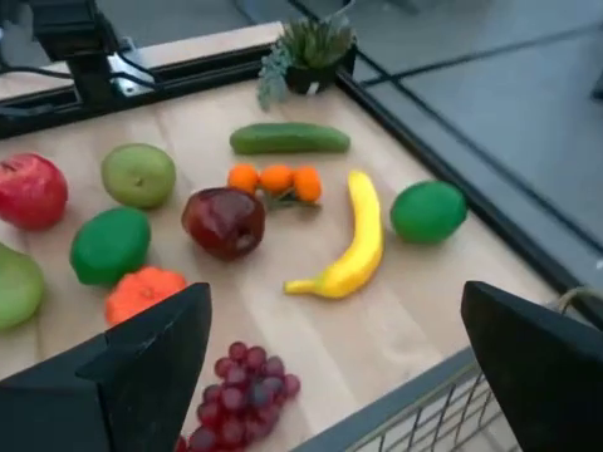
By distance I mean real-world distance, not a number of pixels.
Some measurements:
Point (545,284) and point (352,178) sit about 243 millimeters from each other.
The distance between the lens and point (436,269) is 447 millimeters.
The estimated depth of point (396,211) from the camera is 445 millimeters.
